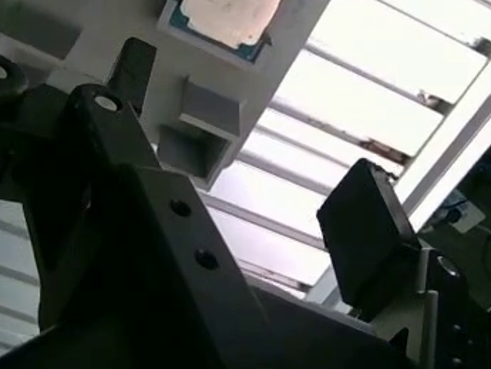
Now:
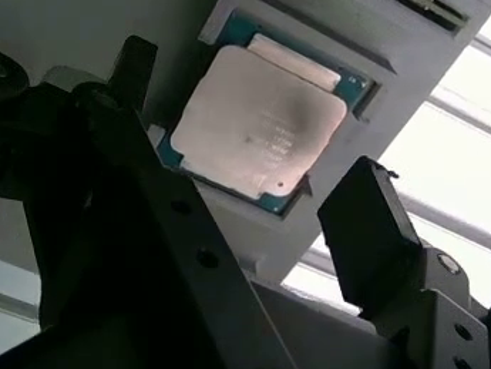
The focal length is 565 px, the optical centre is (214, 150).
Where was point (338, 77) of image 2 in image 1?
out of view
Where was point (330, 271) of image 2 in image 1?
[292, 115]
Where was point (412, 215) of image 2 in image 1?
[344, 70]
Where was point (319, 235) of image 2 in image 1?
[280, 83]
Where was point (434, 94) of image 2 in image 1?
out of view
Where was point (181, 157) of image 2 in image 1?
[187, 19]
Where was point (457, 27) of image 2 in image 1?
out of view
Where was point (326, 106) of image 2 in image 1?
out of view
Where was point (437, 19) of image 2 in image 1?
out of view
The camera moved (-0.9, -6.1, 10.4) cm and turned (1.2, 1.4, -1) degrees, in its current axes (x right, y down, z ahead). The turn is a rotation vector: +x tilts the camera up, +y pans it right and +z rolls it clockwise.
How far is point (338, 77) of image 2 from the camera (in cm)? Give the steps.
Same point in image 1: out of view, so can't triangulate
Depth ≈ 16.2 cm
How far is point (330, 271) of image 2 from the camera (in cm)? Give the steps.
Same point in image 1: (292, 115)
Lens distortion: small
Corrected for the turn = (292, 115) rotated by (-1.2, -1.4, 1) degrees = (278, 128)
Parallax in y = 128 - 271 = -143 px
Pixels from centre = 128 - 150 = -22 px
Depth = (focal length * move down - pixels from centre * move ahead) / parallax = (565 * (-6.1) - (-22) * 10.4) / (-143) = (-3446.5 - (-228.8)) / (-143) = -3217.7 / (-143) = 22.5 cm
